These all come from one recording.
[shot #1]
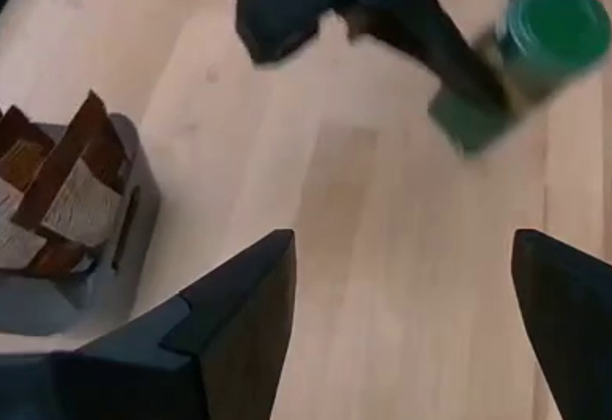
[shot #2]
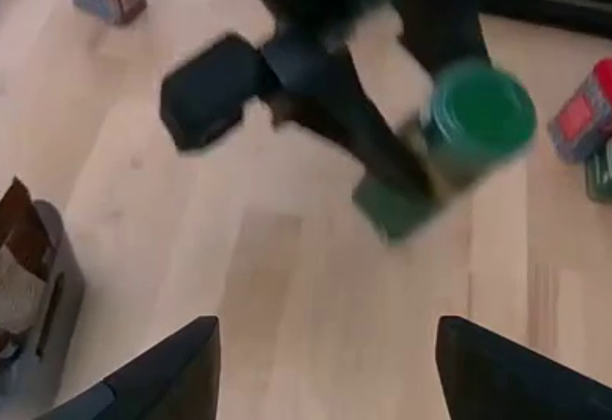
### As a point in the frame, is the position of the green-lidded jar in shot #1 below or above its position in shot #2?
above

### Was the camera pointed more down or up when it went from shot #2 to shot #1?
down

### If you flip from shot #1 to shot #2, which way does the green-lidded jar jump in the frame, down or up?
down

